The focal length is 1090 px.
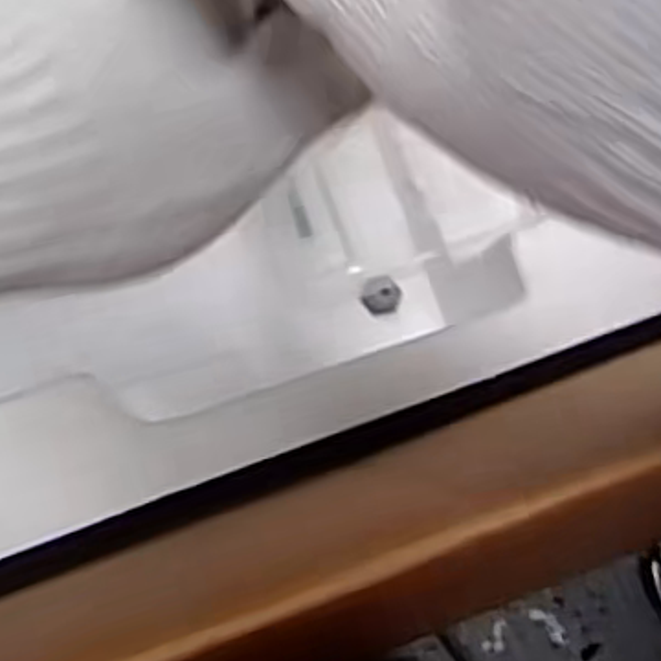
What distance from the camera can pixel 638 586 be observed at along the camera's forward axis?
0.735m

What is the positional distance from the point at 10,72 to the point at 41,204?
24 mm

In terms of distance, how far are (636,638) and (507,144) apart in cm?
63.1

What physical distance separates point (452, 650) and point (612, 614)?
0.113 m

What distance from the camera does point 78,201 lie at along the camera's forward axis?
206mm

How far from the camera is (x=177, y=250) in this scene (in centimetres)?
22.7

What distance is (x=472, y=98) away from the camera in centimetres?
17.7

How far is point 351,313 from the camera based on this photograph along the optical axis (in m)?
0.674

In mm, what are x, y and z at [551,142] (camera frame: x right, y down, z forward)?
(37, -31, 178)

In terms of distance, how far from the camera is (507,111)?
177 mm

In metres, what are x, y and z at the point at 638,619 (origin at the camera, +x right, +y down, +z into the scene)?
(0.211, 0.198, 0.735)

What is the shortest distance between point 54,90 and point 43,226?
0.083 feet

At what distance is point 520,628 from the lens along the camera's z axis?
733 millimetres

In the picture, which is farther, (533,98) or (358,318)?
(358,318)

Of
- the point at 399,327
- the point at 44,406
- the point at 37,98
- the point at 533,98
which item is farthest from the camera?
the point at 399,327

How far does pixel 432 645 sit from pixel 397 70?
1.960 feet

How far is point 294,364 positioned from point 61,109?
485 millimetres

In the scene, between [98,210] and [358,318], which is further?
[358,318]

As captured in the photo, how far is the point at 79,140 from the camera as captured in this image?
204 mm

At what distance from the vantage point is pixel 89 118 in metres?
0.203

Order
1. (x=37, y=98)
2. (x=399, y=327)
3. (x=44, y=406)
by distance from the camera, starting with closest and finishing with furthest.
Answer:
(x=37, y=98)
(x=44, y=406)
(x=399, y=327)

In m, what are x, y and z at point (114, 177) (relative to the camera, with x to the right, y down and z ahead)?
(-0.041, -0.029, 0.207)
